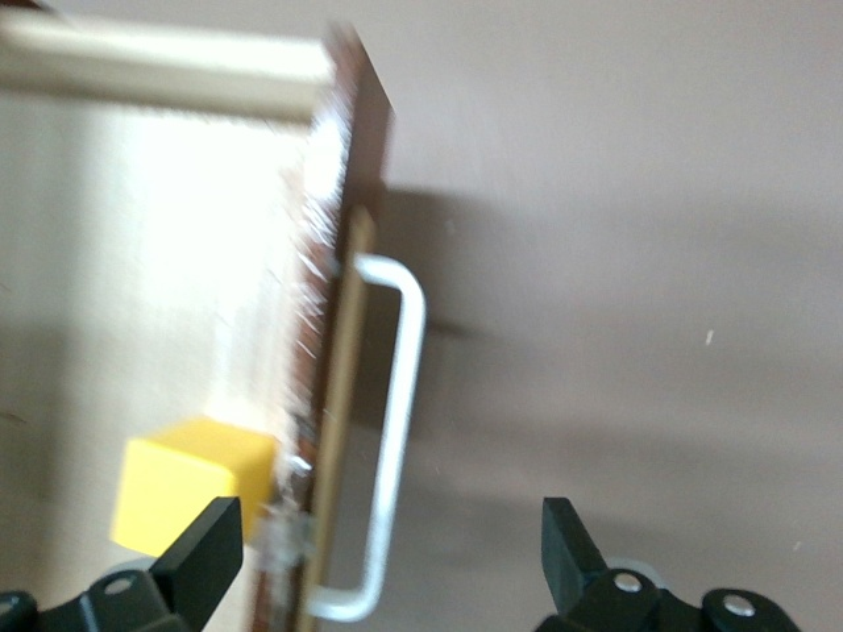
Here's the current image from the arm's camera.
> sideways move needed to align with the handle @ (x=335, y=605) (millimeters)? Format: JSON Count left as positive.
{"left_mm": 31}
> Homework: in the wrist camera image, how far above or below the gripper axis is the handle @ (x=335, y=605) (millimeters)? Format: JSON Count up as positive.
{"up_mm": -74}
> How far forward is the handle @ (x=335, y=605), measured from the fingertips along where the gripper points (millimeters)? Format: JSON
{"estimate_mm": 63}
